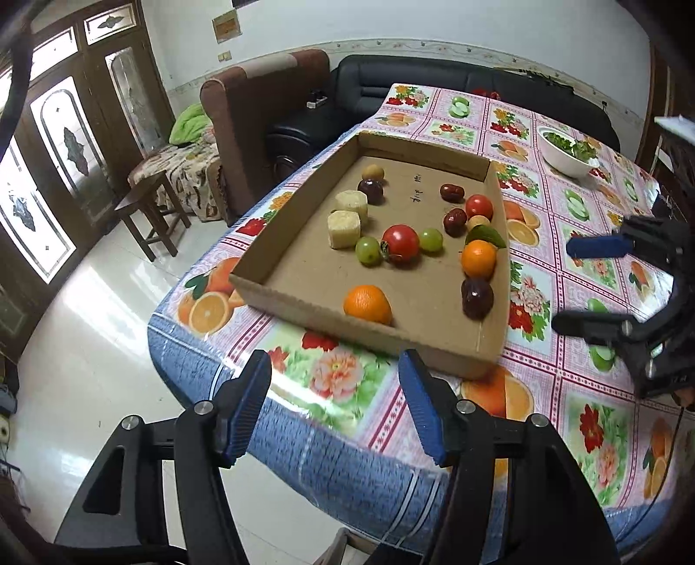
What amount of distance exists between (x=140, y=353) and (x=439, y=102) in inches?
63.05

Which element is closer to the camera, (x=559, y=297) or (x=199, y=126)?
(x=559, y=297)

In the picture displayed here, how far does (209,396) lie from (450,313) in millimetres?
200

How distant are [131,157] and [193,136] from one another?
1.02m

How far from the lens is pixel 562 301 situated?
0.19 metres

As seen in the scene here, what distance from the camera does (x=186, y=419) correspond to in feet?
0.22

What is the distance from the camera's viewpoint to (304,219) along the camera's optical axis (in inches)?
11.10

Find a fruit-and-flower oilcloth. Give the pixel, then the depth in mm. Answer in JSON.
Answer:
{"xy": [560, 256], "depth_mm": 227}

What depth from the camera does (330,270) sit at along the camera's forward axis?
23.7 cm

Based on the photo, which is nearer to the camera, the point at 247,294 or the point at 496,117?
the point at 247,294

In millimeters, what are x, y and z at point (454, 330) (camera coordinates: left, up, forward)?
(-92, -35, 188)

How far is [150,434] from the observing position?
0.06 m

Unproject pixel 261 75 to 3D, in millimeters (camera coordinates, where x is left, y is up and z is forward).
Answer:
(369, 1063, 1017)

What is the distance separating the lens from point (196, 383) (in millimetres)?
185

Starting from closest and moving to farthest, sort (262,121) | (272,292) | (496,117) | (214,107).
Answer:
(272,292) < (496,117) < (214,107) < (262,121)

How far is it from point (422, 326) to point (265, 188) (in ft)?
4.89

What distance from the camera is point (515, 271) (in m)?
0.22

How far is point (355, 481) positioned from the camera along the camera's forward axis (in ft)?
0.43
